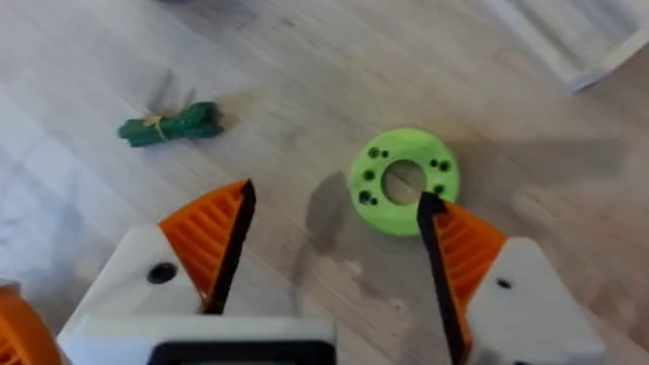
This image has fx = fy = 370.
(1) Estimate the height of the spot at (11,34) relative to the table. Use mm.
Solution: It's 0 mm up.
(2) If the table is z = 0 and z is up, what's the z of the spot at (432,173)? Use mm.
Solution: It's 20 mm up.
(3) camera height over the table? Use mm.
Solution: It's 326 mm up.
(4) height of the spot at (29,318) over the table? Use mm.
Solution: Its height is 154 mm.
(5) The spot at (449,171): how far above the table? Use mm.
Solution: It's 20 mm up.
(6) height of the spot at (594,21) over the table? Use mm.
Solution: It's 39 mm up.
